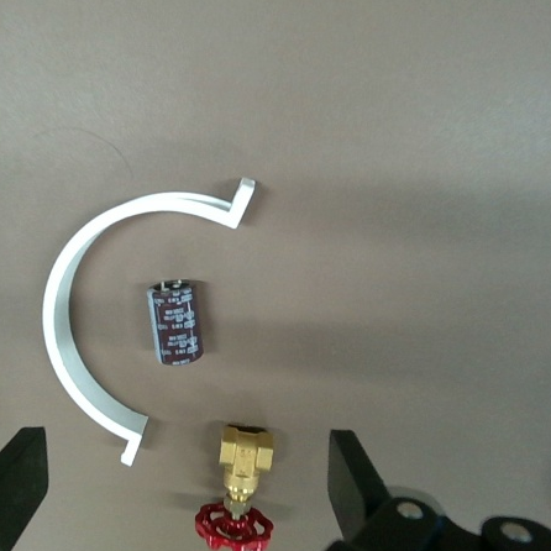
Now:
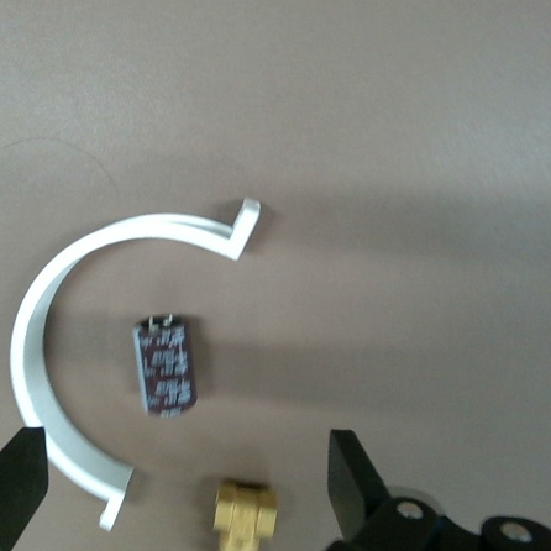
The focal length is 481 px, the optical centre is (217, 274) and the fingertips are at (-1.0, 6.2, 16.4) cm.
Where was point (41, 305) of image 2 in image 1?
[68, 273]
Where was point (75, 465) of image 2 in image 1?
[99, 411]
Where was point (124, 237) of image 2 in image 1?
[138, 212]
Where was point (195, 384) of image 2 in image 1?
[202, 339]
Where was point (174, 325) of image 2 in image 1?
[183, 287]
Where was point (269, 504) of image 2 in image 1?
[267, 444]
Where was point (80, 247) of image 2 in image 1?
[101, 222]
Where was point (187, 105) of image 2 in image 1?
[191, 97]
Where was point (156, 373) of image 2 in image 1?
[167, 329]
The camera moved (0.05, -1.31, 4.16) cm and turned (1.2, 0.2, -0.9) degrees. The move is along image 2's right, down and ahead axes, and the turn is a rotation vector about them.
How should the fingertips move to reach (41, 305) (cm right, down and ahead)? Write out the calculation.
In image 1: (68, 273)
Lens distortion: small
Corrected for the turn = (68, 273) rotated by (-1.2, -0.2, 0.9) degrees = (66, 281)
Parallax in x = 66 - 41 = 25 px
Pixels from centre = 66 - 217 = -151 px
Depth = (focal length × move right - pixels from centre × move ahead) / parallax = (481 × 0.05 - (-151) × 4.16) / 25 = (24.05 - (-628.16)) / 25 = 652.21 / 25 = 26.1 cm
Right of the camera = (x - centre x) × depth / focal length = (41 - 217) × 26.1 / 481 = -9.6 cm
Down from the camera = (y - centre y) × depth / focal length = (305 - 274) × 26.1 / 481 = 1.7 cm
Offset = (right, down, depth) - fingertips = (-9.6, 1.7, 26.1) - (-1.0, 6.2, 16.4) = (-8.6, -4.5, 9.7) cm
Between the fingers? no
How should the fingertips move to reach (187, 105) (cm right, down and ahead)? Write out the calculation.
In image 1: (191, 97)
Lens distortion: small
Corrected for the turn = (191, 97) rotated by (-1.2, -0.2, 0.9) degrees = (192, 108)
Parallax in x = 192 - 187 = 5 px, too small to triangulate
Depth ≈ 24.1 cm
Right of the camera = (x - centre x) × depth / focal length = (187 - 217) × 24.1 / 481 = -1.5 cm
Down from the camera = (y - centre y) × depth / focal length = (105 - 274) × 24.1 / 481 = -8.5 cm
Offset = (right, down, depth) - fingertips = (-1.5, -8.5, 24.1) - (-1.0, 6.2, 16.4) = (-0.5, -14.7, 7.7) cm
Between the fingers? no
